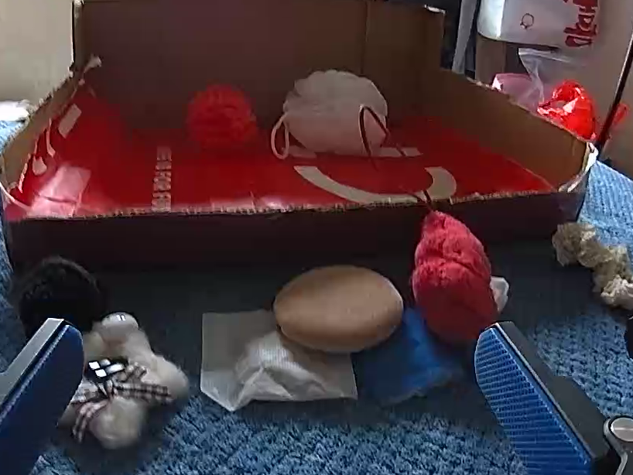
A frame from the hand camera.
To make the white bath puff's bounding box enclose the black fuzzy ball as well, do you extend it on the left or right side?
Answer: left
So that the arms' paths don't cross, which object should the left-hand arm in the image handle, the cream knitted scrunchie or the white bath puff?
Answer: the white bath puff
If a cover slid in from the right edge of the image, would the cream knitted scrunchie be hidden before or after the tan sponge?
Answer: before
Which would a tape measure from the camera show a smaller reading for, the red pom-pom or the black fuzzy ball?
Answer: the black fuzzy ball
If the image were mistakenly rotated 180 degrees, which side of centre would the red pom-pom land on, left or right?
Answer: right
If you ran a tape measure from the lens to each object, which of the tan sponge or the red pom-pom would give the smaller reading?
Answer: the tan sponge
